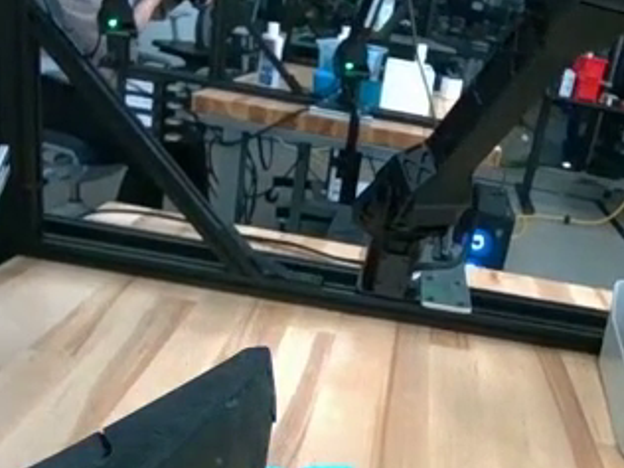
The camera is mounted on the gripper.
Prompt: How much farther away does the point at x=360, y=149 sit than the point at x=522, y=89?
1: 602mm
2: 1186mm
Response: 2

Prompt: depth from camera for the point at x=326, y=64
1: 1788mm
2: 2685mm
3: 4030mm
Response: 1

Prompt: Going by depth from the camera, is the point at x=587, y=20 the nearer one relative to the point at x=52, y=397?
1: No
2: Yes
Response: 2

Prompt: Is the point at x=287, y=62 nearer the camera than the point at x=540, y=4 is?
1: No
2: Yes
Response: 1

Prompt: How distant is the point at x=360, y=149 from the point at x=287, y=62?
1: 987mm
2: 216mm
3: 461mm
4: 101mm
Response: 3

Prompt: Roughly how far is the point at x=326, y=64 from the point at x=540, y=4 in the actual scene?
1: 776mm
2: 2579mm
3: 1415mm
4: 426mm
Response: 3

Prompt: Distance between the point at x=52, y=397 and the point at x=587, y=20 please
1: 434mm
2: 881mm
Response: 1

